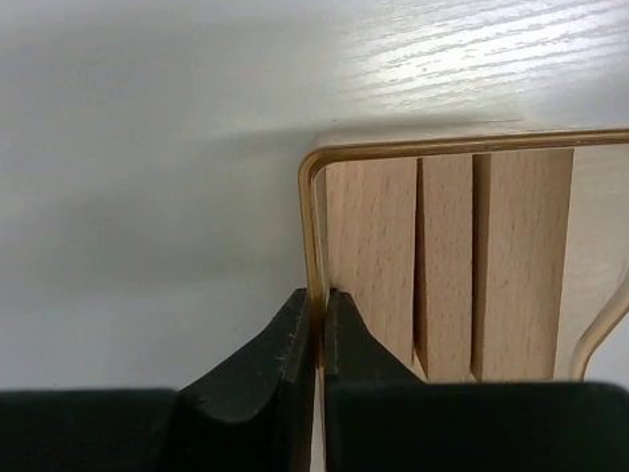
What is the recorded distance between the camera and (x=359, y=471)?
3.1cm

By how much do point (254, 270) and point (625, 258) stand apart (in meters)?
0.132

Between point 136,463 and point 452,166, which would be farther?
point 452,166

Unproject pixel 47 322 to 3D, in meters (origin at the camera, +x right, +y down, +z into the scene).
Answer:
(-0.091, 0.030, 0.183)

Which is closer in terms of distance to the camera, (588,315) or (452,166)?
(452,166)

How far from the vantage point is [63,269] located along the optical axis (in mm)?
177

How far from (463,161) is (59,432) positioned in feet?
0.409

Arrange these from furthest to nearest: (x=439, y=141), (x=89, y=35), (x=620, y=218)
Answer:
(x=620, y=218) → (x=89, y=35) → (x=439, y=141)

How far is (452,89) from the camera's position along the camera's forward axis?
162 millimetres

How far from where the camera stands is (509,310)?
0.150 m

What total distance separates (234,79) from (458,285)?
9.1 cm

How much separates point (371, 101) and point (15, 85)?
10.7 cm

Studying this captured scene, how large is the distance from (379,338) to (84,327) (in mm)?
103

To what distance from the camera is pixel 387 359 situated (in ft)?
0.301

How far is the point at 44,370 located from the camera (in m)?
0.188

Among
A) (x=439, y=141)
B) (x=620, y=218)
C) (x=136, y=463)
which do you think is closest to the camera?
(x=136, y=463)

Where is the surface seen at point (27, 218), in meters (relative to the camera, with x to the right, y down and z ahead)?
(-0.092, -0.006, 0.172)

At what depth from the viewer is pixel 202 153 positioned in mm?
167

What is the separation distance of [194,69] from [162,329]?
8.8 cm

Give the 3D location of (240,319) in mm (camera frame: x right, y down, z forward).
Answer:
(-26, 29, 184)

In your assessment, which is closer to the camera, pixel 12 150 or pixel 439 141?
pixel 439 141

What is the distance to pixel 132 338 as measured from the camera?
18.5 centimetres

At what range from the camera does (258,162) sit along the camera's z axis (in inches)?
6.62
